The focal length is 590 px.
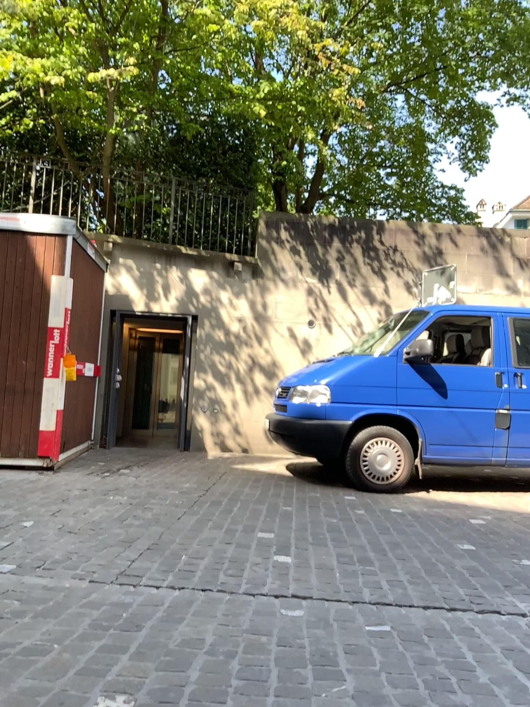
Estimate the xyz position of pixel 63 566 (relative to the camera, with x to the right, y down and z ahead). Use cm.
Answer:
(-95, 100, 277)

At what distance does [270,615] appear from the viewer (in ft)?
7.38

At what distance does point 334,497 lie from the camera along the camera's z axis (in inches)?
192

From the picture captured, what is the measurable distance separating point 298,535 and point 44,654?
81.3 inches

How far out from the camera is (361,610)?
240 centimetres

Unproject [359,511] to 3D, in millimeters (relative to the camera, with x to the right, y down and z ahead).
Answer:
(692, 1189, 4414)

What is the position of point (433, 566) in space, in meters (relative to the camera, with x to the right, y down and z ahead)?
(0.90, 1.15, 3.17)

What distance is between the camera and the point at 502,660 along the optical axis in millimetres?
1944

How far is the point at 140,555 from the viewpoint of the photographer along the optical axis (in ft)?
9.99

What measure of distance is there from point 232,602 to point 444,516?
2.45 m

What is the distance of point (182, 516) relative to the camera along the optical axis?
3.98m

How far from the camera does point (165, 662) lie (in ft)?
5.78

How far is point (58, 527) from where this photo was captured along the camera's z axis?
3.50 meters

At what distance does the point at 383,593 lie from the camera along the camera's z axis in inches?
104
